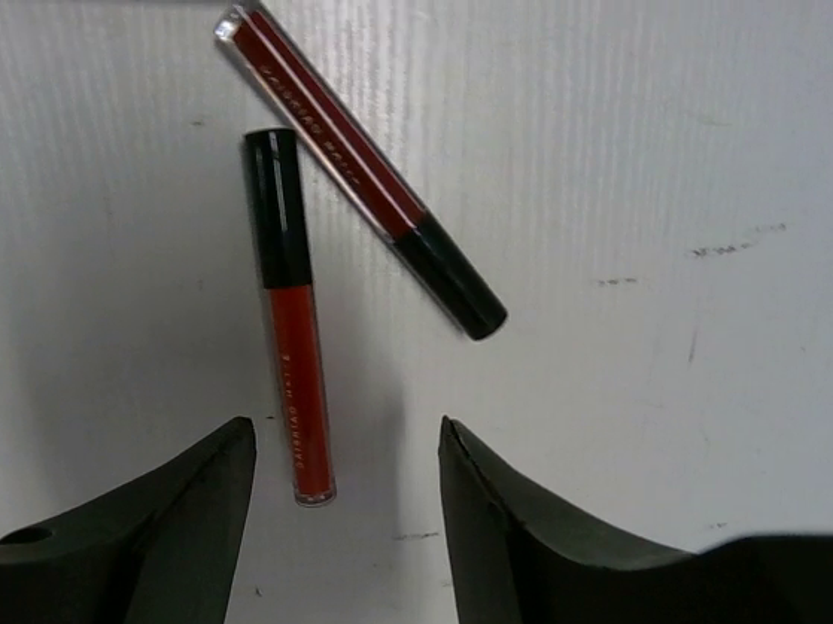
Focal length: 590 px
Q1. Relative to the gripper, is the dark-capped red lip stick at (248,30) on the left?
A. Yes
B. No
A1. A. Yes

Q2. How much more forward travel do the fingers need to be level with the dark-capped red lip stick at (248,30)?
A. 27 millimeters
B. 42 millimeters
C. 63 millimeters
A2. C. 63 millimeters

